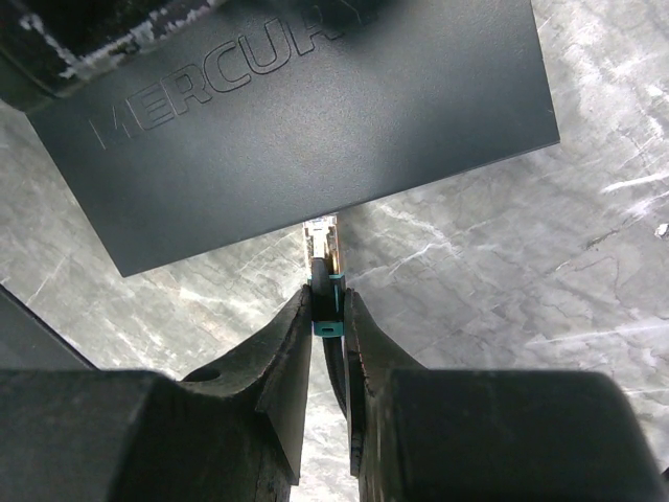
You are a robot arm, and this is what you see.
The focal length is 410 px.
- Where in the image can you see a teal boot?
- 331,305
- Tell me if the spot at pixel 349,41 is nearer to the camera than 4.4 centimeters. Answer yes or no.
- no
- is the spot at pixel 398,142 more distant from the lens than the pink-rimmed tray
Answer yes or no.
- I don't see the pink-rimmed tray anywhere in the frame.
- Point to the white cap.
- I can't spot any white cap.
